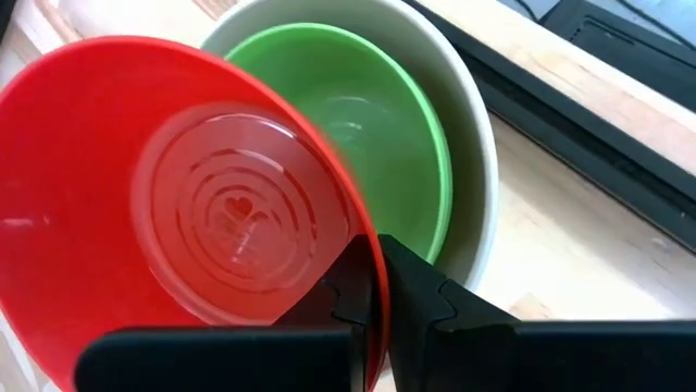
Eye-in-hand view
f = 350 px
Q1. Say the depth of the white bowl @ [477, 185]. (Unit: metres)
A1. 0.103 m

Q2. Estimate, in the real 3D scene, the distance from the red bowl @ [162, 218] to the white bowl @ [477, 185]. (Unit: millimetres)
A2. 117 mm

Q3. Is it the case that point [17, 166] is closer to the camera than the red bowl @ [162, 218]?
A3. yep

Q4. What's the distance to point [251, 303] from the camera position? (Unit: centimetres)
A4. 14.2 cm

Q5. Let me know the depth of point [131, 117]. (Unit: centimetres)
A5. 12.2 cm

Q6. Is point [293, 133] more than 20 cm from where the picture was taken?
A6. nope

